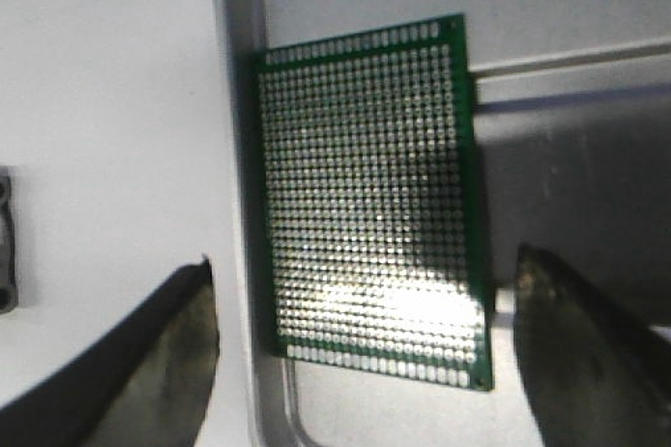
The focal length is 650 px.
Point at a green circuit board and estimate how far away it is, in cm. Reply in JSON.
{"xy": [372, 203], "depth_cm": 15.2}
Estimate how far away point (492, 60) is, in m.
0.134
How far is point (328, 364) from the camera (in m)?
0.161
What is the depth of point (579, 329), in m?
0.088
